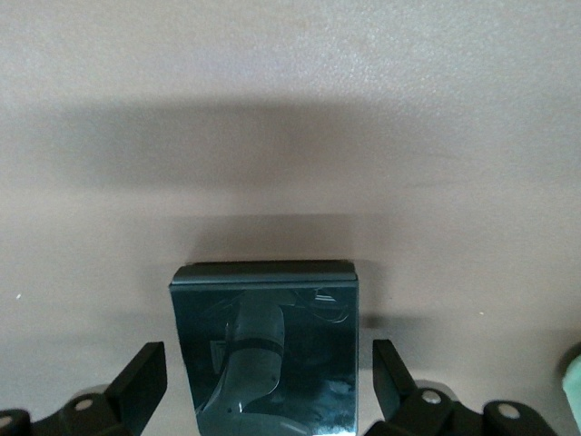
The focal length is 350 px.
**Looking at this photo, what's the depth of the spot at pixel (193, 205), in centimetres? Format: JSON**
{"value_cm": 13.5}

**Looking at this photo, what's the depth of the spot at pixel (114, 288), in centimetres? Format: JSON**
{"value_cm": 14.9}

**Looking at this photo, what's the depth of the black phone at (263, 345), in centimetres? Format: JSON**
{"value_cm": 13.1}

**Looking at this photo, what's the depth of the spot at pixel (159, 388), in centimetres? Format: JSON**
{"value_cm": 14.1}

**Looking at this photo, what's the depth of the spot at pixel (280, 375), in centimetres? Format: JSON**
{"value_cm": 13.4}

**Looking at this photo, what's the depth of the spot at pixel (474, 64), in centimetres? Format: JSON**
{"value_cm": 11.3}

